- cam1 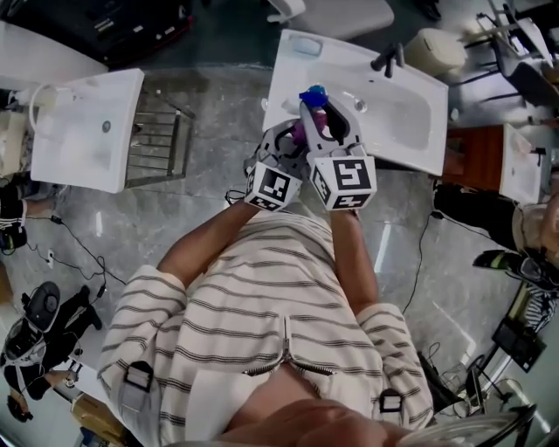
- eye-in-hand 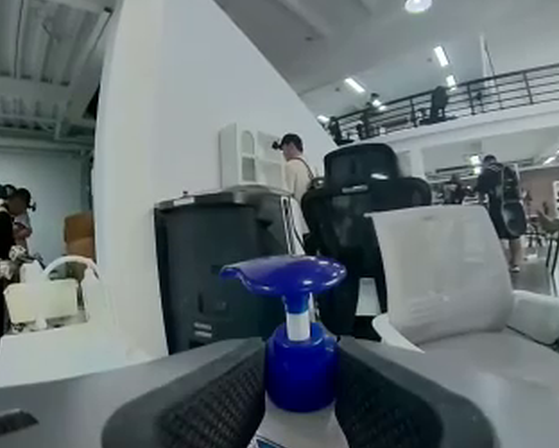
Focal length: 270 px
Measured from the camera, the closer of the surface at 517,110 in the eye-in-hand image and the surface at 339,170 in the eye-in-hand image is the surface at 339,170 in the eye-in-hand image.
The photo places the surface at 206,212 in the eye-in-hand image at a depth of 115.0 centimeters.
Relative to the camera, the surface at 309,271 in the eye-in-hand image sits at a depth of 6.7 centimeters.
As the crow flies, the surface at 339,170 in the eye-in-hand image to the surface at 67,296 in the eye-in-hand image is 138.5 centimeters.
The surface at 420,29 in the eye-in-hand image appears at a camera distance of 459.9 centimeters.
